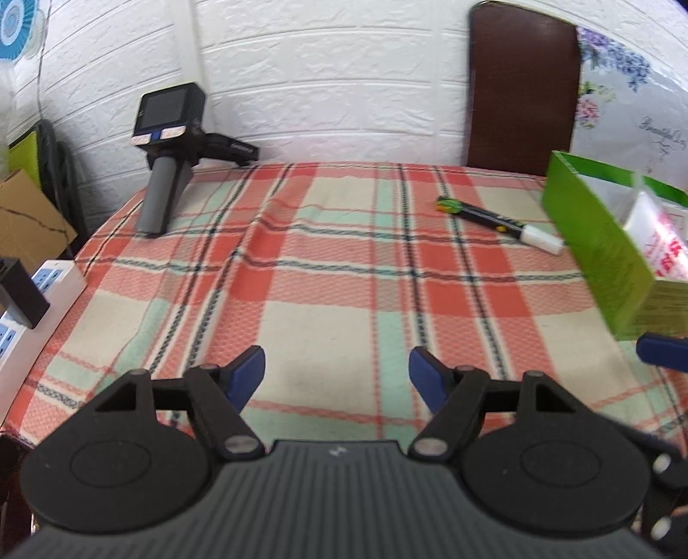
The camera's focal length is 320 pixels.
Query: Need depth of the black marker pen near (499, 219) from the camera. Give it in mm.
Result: 275 millimeters.
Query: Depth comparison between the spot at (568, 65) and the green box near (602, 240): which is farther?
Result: The spot at (568, 65).
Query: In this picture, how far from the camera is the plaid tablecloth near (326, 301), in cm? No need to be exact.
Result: 23 centimeters.
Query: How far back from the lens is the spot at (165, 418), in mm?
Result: 153 millimeters.
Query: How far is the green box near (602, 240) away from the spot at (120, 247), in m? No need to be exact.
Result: 0.47 meters.
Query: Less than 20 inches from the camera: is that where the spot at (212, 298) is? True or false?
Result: True.
